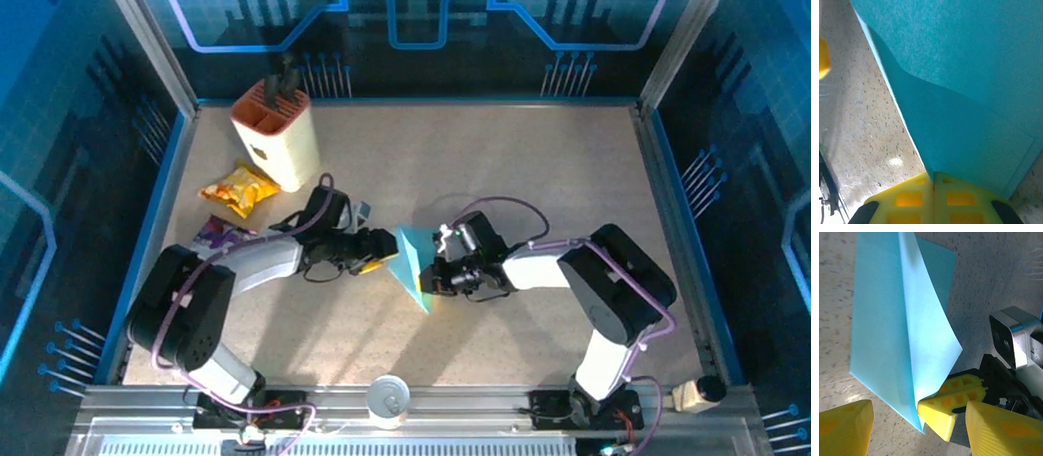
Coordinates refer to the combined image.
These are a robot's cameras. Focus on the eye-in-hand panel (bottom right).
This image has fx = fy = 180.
What is the lateral distance, with direction, from the gripper tips to the paper @ <893, 320>?
I need to move sideways to line up with the paper @ <893, 320>, and the move is 2.0 cm to the left.
Going by the picture from the wrist, should the gripper shift up or shift down to point at the paper @ <893, 320>?
For the fingers to point right at the paper @ <893, 320>, the wrist-cam view says move up.
how far forward must the claw go to be level with the paper @ <893, 320>
Along where the gripper points, the separation between its tips and the paper @ <893, 320> is 6.6 cm.
